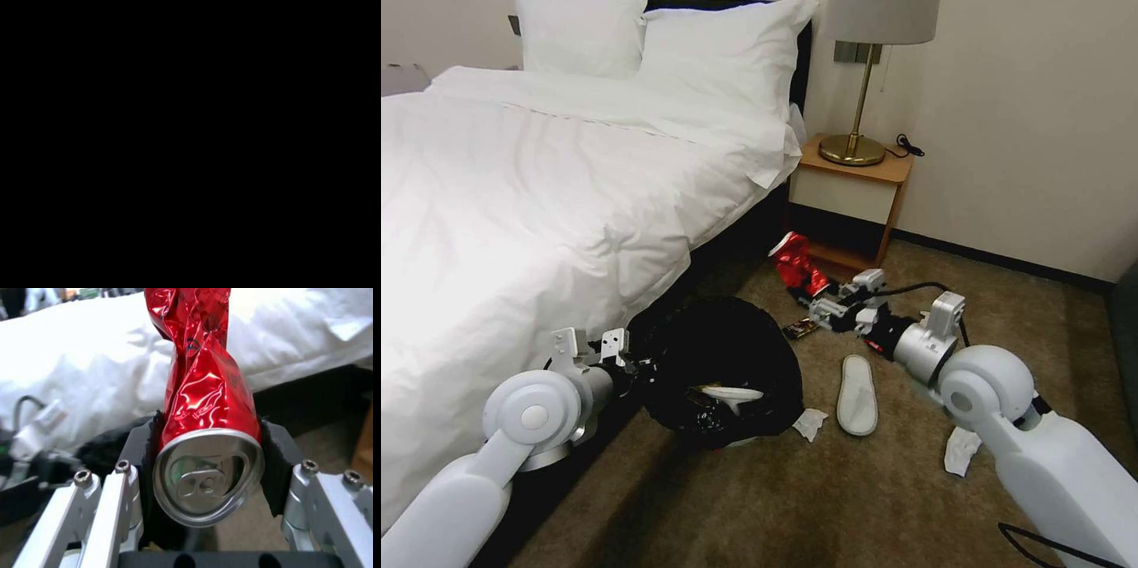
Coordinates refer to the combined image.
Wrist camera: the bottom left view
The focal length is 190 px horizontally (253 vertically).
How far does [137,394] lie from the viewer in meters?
0.45

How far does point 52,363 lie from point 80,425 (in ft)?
0.36

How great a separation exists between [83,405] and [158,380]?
0.574 ft

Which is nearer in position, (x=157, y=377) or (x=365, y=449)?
(x=157, y=377)

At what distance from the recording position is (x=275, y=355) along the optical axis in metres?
0.51

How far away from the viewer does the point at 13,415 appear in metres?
0.39

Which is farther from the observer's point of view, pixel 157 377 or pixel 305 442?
pixel 305 442

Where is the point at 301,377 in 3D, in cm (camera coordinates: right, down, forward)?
(33.4, -10.9, 54.9)

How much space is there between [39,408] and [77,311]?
0.620 ft

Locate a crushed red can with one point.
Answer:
(202, 401)

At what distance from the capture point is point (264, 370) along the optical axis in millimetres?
513

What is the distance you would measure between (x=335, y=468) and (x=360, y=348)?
16.35 inches

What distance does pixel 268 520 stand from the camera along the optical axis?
0.67 meters

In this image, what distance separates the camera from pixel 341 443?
2.898 feet

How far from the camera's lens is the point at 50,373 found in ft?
1.30

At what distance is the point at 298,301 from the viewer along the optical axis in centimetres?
51.2

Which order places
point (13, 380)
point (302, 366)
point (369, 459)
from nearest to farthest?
point (13, 380) < point (302, 366) < point (369, 459)

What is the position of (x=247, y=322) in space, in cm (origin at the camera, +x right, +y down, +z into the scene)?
(15.4, -20.0, 48.2)
